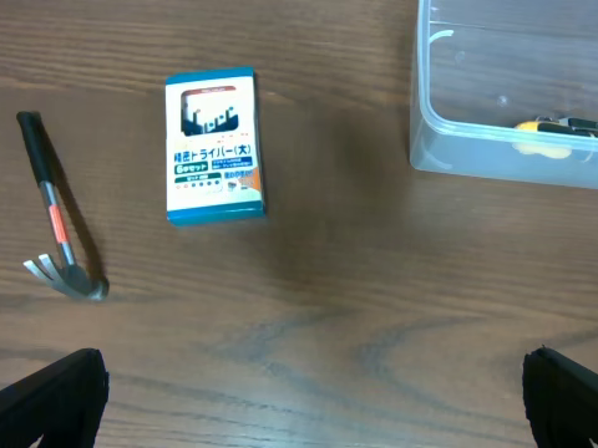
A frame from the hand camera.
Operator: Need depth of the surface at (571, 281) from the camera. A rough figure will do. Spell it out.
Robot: Thirty-one centimetres.
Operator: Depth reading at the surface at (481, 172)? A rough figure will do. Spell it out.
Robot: Thirty-three centimetres.
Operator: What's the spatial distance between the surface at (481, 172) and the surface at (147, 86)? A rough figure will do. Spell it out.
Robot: Thirty-one centimetres.
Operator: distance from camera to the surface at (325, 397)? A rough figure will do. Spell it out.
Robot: Thirty centimetres.
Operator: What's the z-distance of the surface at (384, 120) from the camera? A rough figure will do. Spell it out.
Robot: Thirty-six centimetres.
